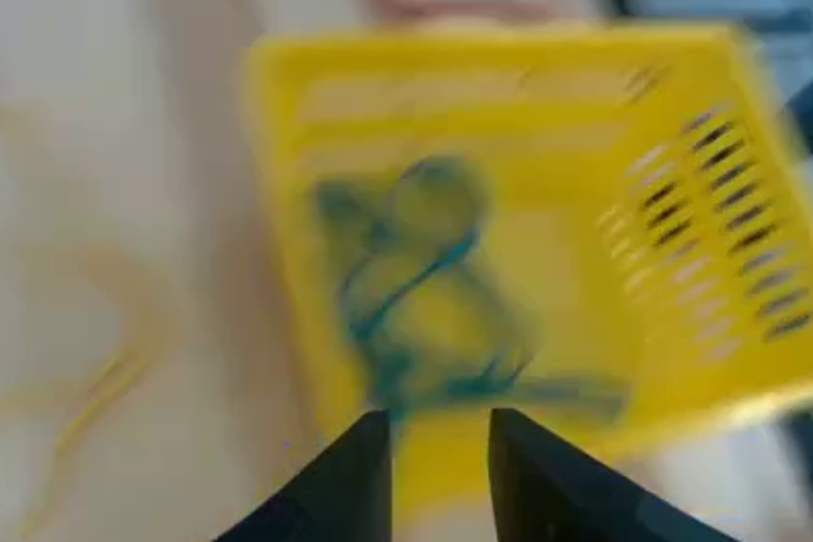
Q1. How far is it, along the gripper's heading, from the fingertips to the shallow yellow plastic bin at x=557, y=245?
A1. roughly 129mm

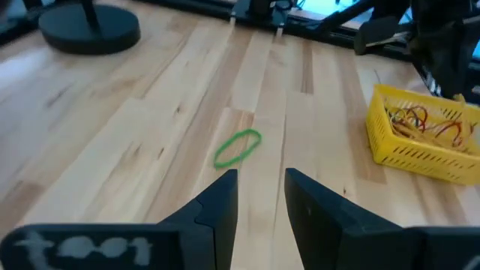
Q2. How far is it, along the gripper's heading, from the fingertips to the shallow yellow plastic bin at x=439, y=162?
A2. roughly 159mm

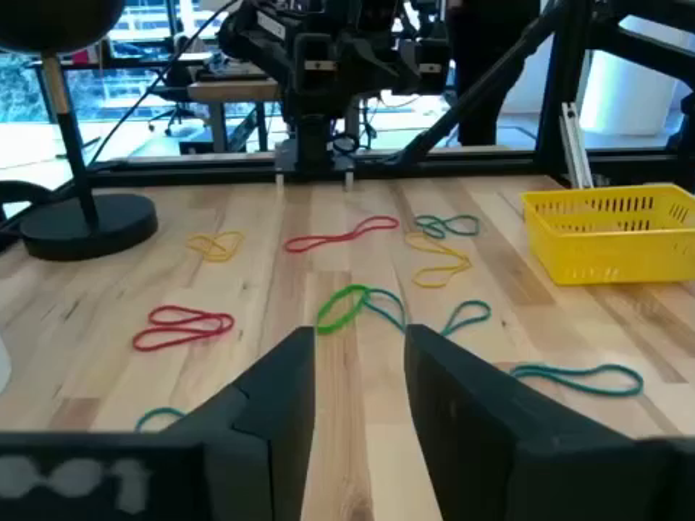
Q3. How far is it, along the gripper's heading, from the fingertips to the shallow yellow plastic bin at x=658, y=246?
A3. roughly 285mm

